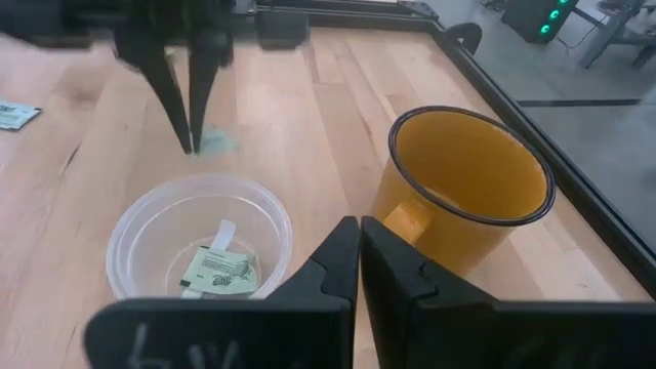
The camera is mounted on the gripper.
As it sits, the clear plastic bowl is fifty-four millimetres tall.
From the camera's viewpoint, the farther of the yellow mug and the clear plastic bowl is the yellow mug.
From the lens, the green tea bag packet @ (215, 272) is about two hundred thirty-five millimetres away.
